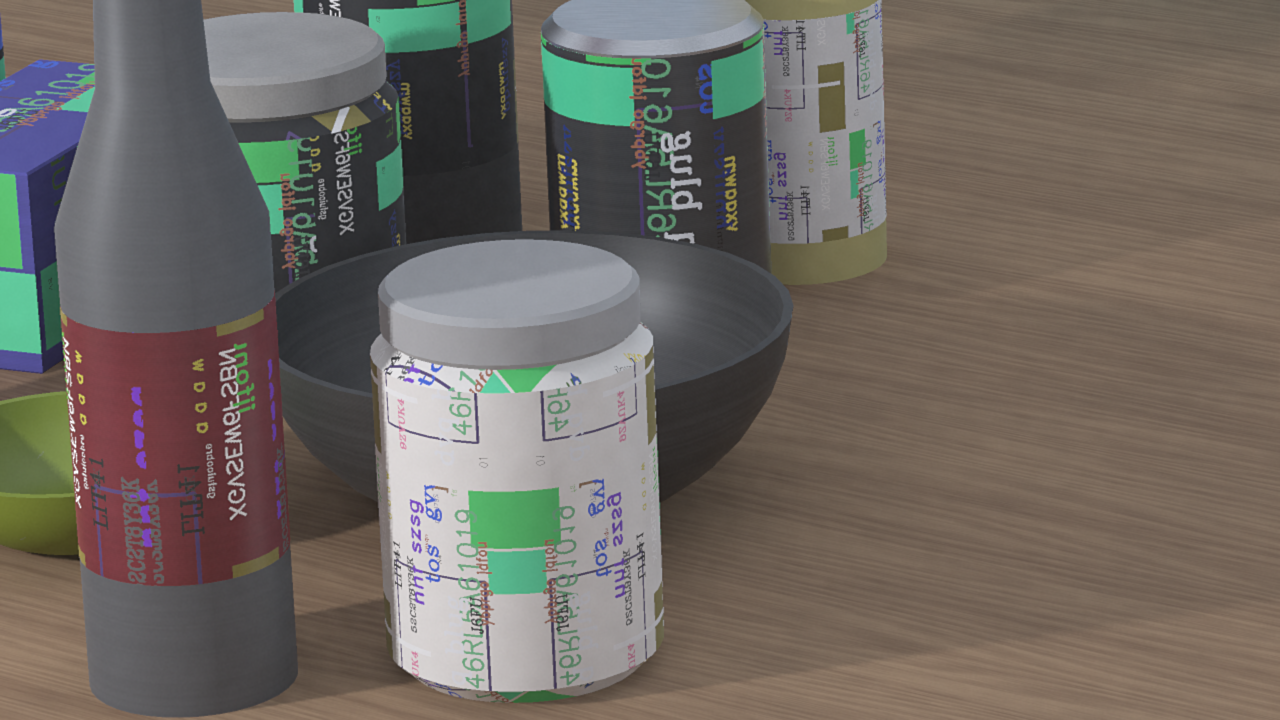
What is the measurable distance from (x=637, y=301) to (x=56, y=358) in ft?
1.169

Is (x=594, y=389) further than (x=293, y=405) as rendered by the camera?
No

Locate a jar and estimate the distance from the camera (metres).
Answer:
(517, 470), 1.499 metres

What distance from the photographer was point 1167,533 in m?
1.633

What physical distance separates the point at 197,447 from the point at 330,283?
0.219 meters

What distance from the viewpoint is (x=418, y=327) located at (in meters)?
1.498

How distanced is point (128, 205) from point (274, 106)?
9.98 inches

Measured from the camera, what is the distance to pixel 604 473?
1.509 m

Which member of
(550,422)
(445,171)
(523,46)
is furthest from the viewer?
(523,46)

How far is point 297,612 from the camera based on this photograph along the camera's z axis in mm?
1599

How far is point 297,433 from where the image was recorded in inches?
64.72

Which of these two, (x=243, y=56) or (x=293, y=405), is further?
(x=243, y=56)

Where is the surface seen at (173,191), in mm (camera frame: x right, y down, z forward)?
(-128, -46, 1482)

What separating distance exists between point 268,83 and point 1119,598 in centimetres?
33.6

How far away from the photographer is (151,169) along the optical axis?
1.482 metres

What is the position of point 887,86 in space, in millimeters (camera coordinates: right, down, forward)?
(96, -106, 2089)

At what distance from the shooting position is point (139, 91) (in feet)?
4.859

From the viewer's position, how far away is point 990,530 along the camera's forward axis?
1641 mm
